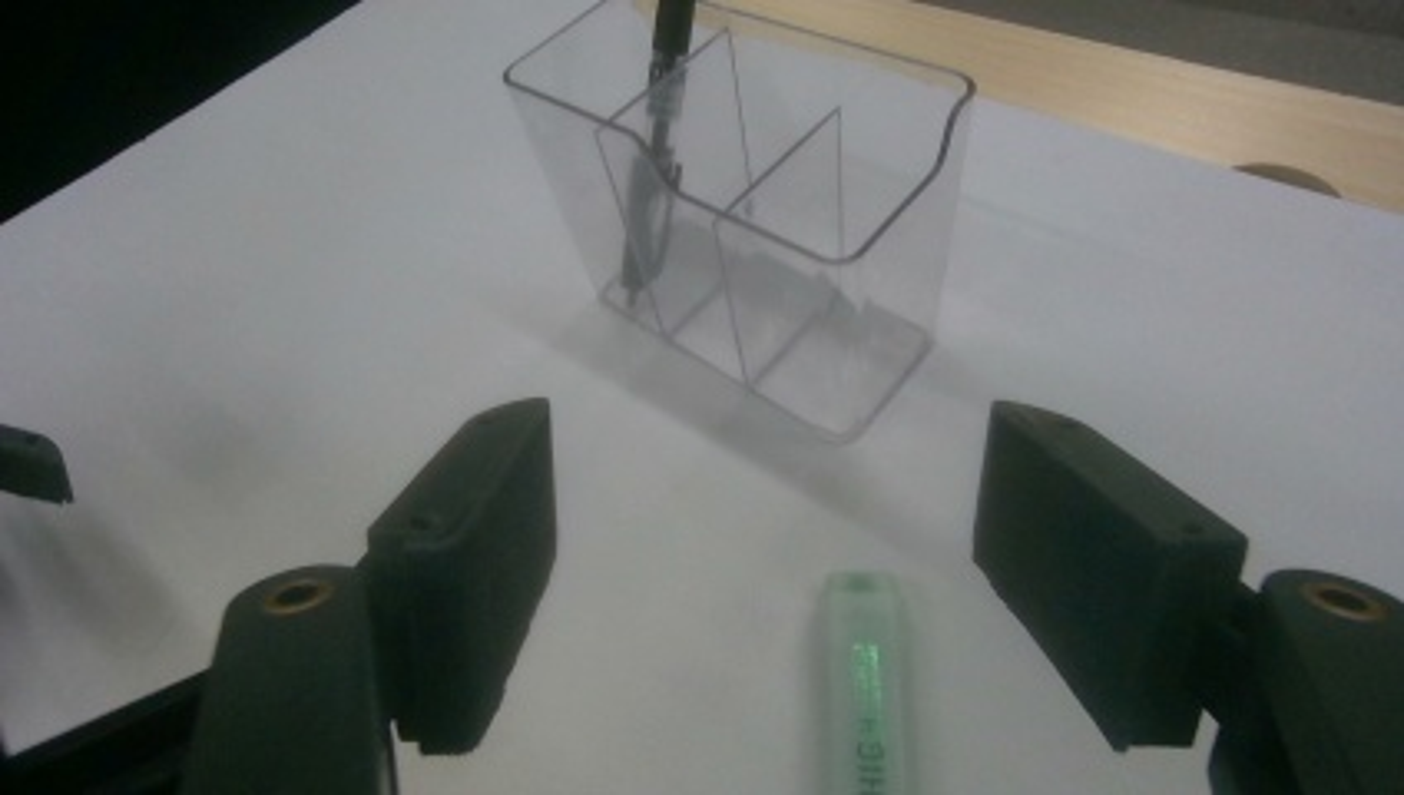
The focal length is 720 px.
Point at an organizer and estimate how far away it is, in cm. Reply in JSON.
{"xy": [806, 177], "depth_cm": 21.6}
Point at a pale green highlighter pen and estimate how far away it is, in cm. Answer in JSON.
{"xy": [859, 604], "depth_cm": 20.0}
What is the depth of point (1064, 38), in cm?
39.0
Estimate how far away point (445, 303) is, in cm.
31.6
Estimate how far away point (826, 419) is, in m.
0.241
